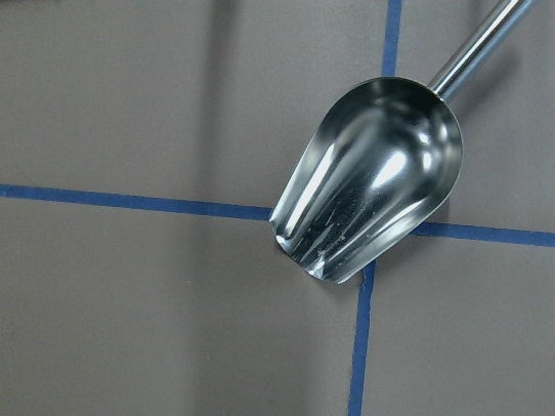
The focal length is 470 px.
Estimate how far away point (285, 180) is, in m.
0.353
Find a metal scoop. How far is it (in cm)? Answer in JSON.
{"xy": [379, 166], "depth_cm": 32.3}
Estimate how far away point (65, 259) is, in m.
0.364
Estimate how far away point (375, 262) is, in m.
0.347
